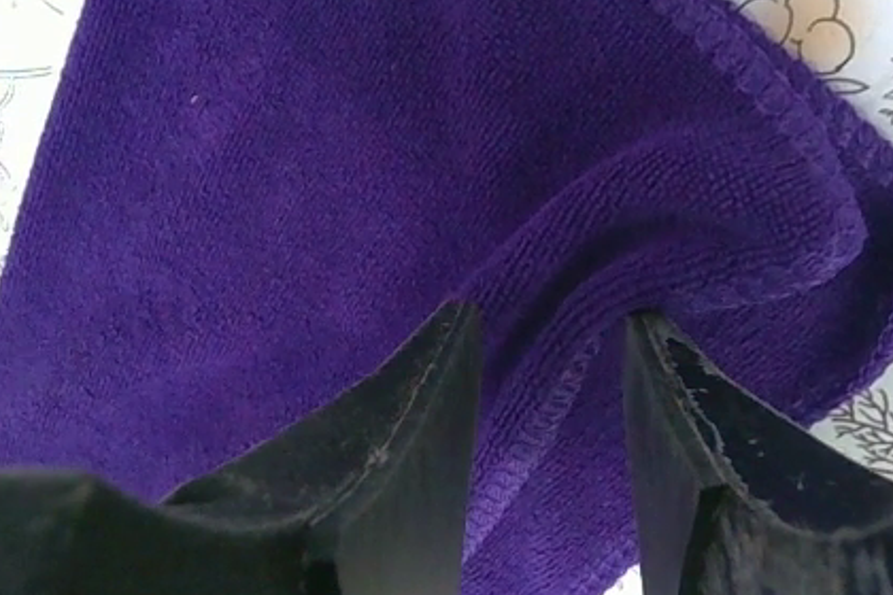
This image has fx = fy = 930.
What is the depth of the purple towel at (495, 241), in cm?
16.9
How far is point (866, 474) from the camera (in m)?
0.080
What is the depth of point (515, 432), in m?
0.163
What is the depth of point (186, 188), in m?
0.182
